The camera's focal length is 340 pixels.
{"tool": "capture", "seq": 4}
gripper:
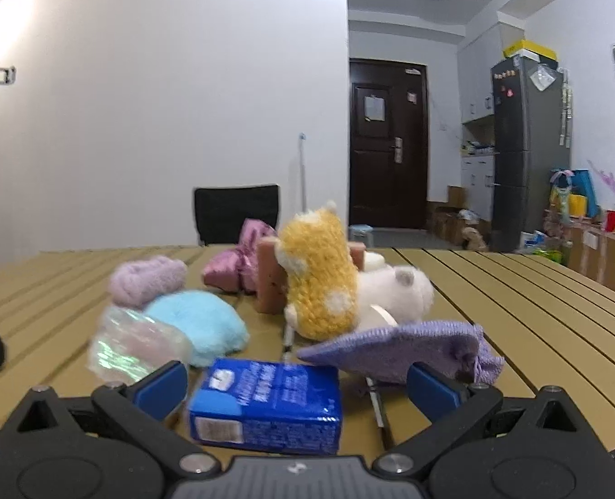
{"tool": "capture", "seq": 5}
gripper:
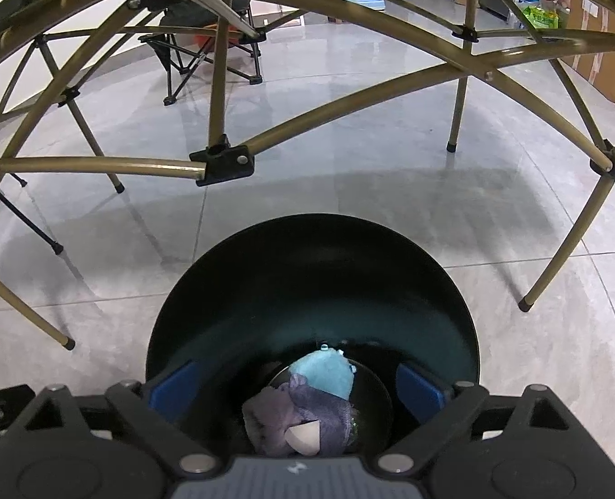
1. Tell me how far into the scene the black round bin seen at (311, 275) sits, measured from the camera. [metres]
0.294
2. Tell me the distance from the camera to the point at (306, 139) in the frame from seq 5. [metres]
0.789
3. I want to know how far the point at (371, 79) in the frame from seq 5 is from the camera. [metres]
0.991
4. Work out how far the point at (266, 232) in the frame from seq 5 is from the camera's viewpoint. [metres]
0.259
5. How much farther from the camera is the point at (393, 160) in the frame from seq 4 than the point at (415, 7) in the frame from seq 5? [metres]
3.493
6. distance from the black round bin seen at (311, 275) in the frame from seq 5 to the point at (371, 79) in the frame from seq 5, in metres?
0.932
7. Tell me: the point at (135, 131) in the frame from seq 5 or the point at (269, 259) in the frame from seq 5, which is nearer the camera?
point at (269, 259) in the frame from seq 5
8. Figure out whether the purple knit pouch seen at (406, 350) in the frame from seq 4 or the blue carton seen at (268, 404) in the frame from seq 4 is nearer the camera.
blue carton
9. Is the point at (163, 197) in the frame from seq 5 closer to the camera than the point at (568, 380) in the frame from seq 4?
Nope.
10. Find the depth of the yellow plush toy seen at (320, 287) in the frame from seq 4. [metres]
0.243
